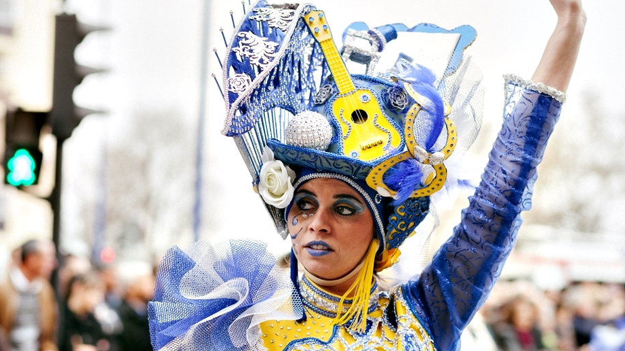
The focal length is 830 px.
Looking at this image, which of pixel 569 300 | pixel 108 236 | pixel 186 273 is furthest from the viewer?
pixel 108 236

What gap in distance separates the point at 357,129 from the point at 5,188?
5239mm

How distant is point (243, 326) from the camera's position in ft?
6.77

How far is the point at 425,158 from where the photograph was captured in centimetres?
214

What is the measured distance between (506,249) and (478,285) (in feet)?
0.42

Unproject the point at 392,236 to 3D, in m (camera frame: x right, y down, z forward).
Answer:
(0.22, 0.16, 2.23)

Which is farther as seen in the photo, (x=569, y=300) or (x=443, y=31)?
(x=569, y=300)

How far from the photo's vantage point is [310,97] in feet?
7.32

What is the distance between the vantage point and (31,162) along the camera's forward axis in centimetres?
639

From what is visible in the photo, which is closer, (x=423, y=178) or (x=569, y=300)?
(x=423, y=178)

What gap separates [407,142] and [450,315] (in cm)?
55

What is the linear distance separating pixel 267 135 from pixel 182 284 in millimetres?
452

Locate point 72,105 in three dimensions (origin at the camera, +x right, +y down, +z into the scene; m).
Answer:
(-1.80, -0.53, 6.26)

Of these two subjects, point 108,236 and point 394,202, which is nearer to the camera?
point 394,202

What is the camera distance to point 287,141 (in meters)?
2.11

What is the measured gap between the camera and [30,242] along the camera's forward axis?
651 cm

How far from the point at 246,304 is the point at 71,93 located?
15.0 ft

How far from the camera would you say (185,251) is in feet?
6.91

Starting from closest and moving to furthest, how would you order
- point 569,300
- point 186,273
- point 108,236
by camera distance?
point 186,273, point 569,300, point 108,236

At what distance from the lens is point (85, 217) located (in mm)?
30323

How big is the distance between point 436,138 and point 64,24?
4684 mm

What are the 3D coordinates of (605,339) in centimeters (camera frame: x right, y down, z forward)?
(244, 136, 689)

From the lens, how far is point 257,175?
7.28 feet
